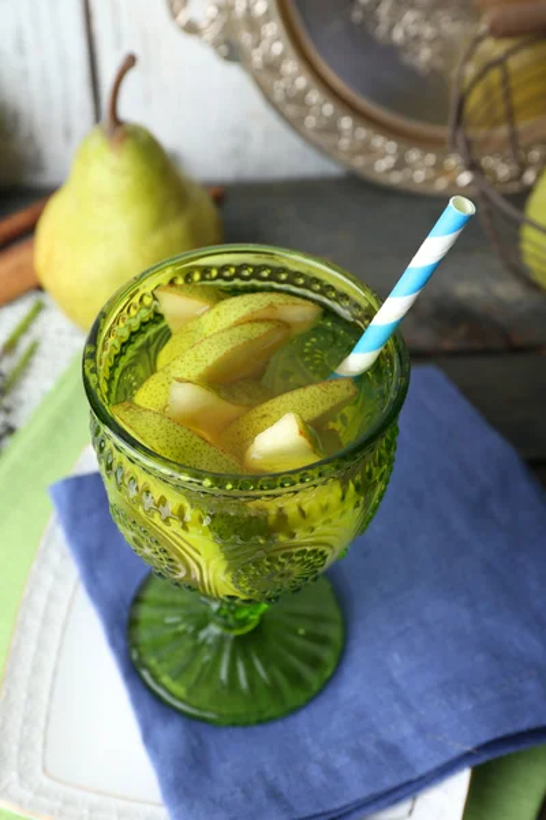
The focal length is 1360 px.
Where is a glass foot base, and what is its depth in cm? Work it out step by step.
Position in the image: (235, 658)
Opposite edges: (131, 649), (339, 655)
Size in the image = √((339 - 131)² + (655 - 649)²) = 208 px
True size ≈ 6.9 cm
Distance = focal length · true size / size in the image = 1360 · 6.9 / 208 = 45.1 cm
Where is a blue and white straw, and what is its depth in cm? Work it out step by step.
Position in the image: (408, 287)
Opposite edges: (348, 375), (467, 200)
Size in the image = √((467 - 348)² + (375 - 200)²) = 212 px
True size ≈ 5.6 cm
Distance = focal length · true size / size in the image = 1360 · 5.6 / 212 = 35.9 cm
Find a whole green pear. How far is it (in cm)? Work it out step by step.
Position in the image: (116, 216)
Opposite edges: (62, 309), (160, 145)
Size in the image = √((160 - 62)² + (309 - 145)²) = 191 px
True size ≈ 7.7 cm
Distance = focal length · true size / size in the image = 1360 · 7.7 / 191 = 54.8 cm
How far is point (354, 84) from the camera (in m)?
0.618
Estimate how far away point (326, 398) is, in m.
0.378
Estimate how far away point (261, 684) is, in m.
0.442
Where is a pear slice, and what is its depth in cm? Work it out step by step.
Position in the image: (245, 315)
Opposite edges: (160, 351), (318, 305)
Size in the image = √((318 - 160)² + (351 - 305)²) = 165 px
True size ≈ 4.8 cm
Distance = focal length · true size / size in the image = 1360 · 4.8 / 165 = 39.6 cm
